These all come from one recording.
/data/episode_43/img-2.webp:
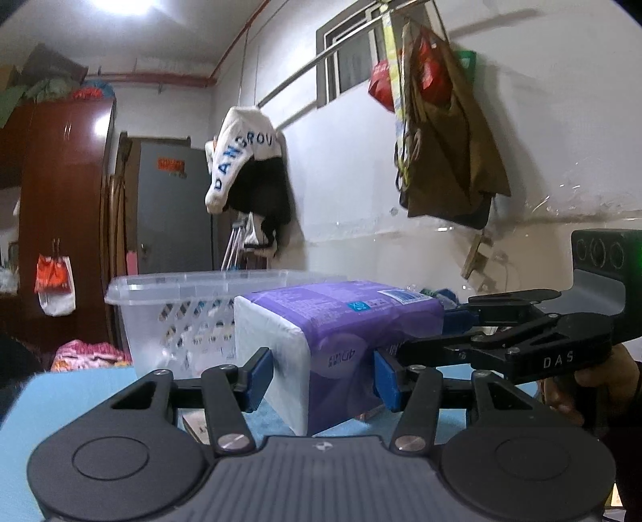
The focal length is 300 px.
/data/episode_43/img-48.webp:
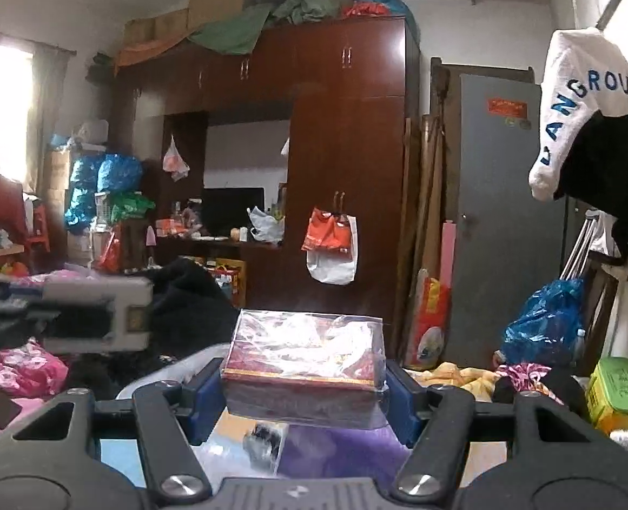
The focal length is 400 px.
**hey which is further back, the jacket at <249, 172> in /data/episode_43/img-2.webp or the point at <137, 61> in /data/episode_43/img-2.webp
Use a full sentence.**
Ranking the jacket at <249, 172> in /data/episode_43/img-2.webp and the point at <137, 61> in /data/episode_43/img-2.webp by depth, the farther comes out as the point at <137, 61> in /data/episode_43/img-2.webp.

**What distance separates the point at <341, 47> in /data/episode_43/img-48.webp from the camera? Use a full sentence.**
The camera depth at the point at <341, 47> in /data/episode_43/img-48.webp is 2.38 metres.

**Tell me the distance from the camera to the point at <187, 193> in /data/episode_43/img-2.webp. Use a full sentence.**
From where the picture was taken, the point at <187, 193> in /data/episode_43/img-2.webp is about 2.49 metres away.

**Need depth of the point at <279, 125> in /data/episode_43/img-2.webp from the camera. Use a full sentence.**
In camera coordinates, the point at <279, 125> in /data/episode_43/img-2.webp has a depth of 1.58 metres.

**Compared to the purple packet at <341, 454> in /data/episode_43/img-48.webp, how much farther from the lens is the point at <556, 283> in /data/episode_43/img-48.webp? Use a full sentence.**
The extra depth of the point at <556, 283> in /data/episode_43/img-48.webp over the purple packet at <341, 454> in /data/episode_43/img-48.webp is 1.23 metres.

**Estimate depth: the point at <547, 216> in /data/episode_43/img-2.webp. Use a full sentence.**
The point at <547, 216> in /data/episode_43/img-2.webp lies at roughly 0.62 metres from the camera.

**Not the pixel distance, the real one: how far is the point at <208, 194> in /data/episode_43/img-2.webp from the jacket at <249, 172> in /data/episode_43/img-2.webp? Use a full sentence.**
The estimated distance from the jacket at <249, 172> in /data/episode_43/img-2.webp to the point at <208, 194> in /data/episode_43/img-2.webp is 0.23 metres.

